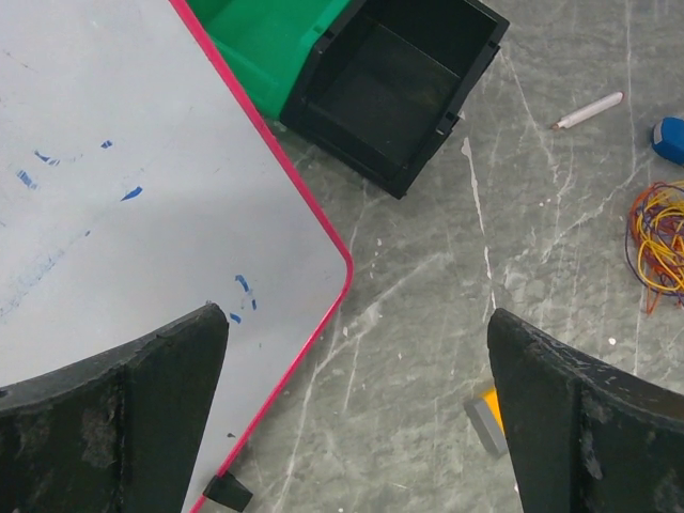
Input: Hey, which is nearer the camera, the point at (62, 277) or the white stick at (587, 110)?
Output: The point at (62, 277)
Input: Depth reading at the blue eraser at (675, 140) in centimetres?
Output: 47.5 cm
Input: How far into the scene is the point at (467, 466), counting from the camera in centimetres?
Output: 35.9 cm
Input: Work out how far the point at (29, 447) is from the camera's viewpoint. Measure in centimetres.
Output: 6.7 cm
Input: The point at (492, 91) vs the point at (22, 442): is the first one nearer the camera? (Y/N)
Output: N
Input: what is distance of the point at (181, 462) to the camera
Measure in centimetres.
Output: 11.7 cm
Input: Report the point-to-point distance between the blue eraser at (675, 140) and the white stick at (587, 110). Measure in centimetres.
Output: 10.5 cm
